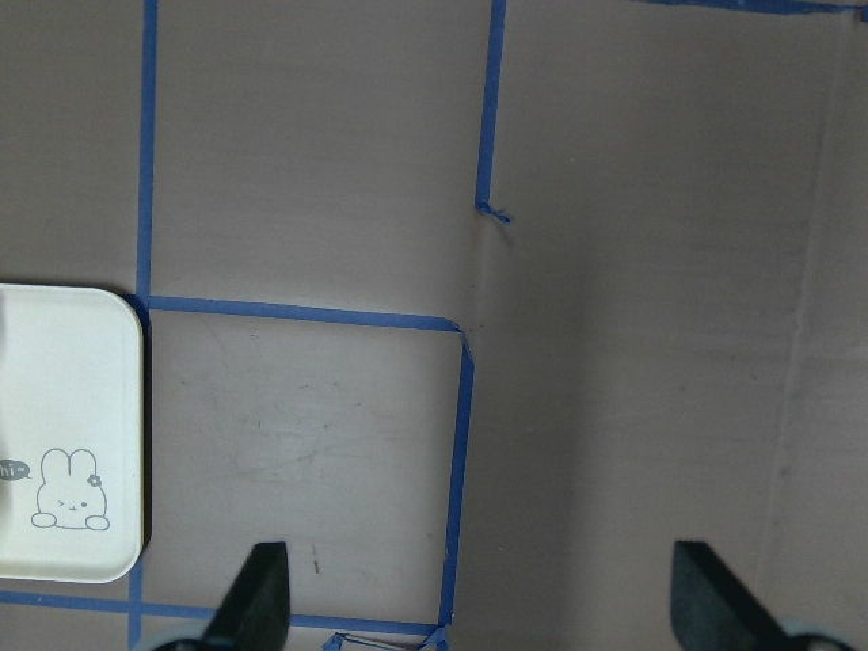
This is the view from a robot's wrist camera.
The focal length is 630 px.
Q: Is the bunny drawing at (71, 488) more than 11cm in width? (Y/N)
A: N.
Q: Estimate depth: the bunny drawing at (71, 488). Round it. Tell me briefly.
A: In this image, the depth of the bunny drawing at (71, 488) is roughly 19in.
